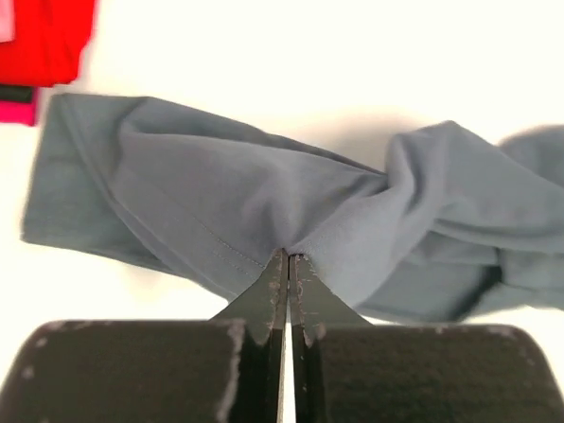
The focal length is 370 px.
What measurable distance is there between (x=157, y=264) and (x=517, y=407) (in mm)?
246

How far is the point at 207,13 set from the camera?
26.9 cm

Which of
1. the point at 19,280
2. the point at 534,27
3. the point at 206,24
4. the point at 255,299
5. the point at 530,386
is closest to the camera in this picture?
the point at 530,386

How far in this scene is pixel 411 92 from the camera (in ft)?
1.023

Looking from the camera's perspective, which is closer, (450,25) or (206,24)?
(206,24)

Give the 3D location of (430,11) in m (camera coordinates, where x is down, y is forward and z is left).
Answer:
(-0.175, 0.318, -0.130)

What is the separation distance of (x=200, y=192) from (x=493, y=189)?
0.237m

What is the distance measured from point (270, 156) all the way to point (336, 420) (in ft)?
0.677

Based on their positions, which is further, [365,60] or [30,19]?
[365,60]

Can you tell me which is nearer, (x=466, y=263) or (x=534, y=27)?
(x=466, y=263)

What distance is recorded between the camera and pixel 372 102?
0.992 ft

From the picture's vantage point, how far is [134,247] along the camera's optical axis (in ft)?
0.817

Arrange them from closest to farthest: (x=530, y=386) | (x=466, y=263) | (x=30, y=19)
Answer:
(x=530, y=386) < (x=30, y=19) < (x=466, y=263)

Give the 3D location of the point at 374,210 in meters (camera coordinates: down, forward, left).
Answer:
(-0.001, 0.207, -0.052)

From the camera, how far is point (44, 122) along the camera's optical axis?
0.793ft

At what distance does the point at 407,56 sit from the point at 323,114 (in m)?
0.095

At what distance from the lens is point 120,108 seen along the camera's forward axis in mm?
245

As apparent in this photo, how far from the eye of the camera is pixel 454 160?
0.924ft

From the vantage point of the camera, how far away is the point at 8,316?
0.234 m

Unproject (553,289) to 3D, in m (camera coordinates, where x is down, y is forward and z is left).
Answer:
(0.070, 0.326, -0.246)

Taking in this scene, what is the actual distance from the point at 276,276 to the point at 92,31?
0.713 ft

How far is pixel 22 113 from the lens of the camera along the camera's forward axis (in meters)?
0.221

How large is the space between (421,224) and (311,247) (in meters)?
0.117
